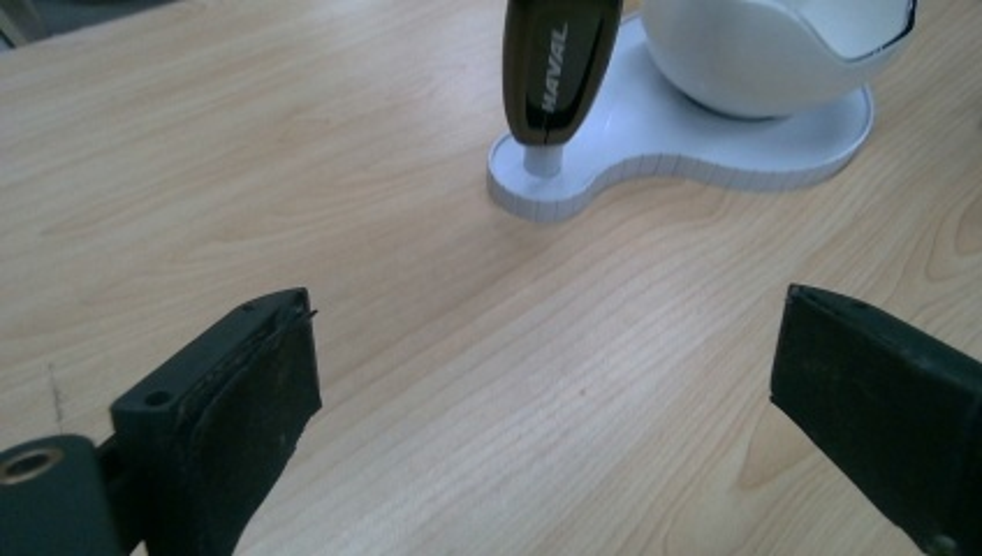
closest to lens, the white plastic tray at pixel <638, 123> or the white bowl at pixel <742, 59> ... the white bowl
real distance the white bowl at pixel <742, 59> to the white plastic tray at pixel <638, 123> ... 62 mm
